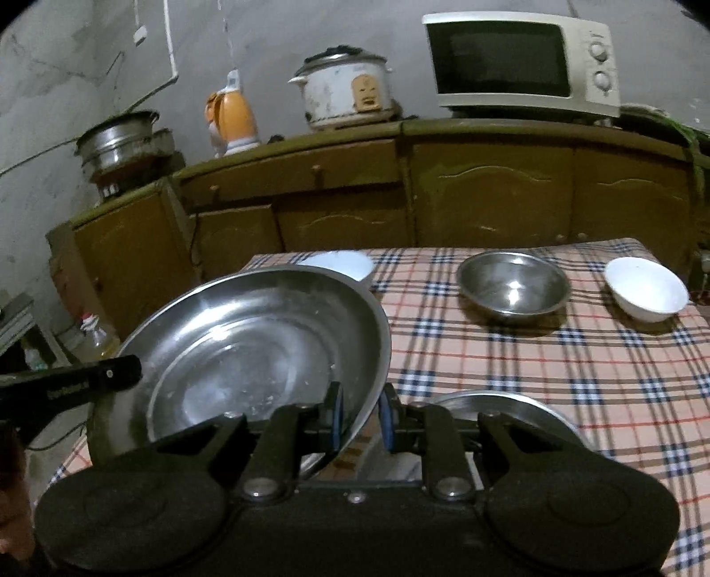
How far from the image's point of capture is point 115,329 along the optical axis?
1.023 m

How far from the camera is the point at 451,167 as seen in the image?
25.71 inches

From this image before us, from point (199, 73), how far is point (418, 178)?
50.15 inches

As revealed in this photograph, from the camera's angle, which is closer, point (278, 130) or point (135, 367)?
point (135, 367)

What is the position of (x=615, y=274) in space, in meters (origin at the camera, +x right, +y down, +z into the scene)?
(0.401, -0.059, 0.394)

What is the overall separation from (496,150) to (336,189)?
392 mm

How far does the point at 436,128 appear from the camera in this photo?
0.610 metres

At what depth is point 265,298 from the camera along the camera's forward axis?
22.8cm

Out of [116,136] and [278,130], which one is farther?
[278,130]

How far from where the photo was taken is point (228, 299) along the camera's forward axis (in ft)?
0.759

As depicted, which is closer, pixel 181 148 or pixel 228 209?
pixel 228 209

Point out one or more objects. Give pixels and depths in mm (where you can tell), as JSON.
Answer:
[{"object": "basin", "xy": [249, 355], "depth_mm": 206}, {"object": "smaller steel bowl", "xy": [515, 284], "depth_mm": 460}, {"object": "white bowl", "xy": [644, 289]}, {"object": "steel plate", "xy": [502, 406]}]

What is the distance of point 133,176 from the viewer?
0.901 meters

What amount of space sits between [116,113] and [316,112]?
159.2cm

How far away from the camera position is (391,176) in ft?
2.275

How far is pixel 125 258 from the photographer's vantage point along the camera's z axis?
3.084 ft

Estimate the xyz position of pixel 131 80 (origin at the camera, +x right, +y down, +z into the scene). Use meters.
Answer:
(-1.286, -1.321, 1.200)

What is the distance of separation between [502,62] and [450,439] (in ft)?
2.635
